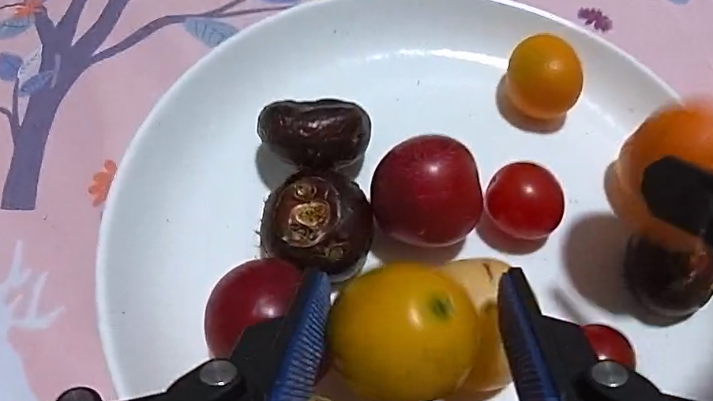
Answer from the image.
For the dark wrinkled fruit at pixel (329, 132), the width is 24 millimeters.
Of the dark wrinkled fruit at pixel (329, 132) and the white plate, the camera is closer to the dark wrinkled fruit.
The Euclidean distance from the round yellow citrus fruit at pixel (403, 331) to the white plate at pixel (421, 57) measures 154 millimeters.
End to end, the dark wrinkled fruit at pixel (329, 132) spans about 41 millimeters.
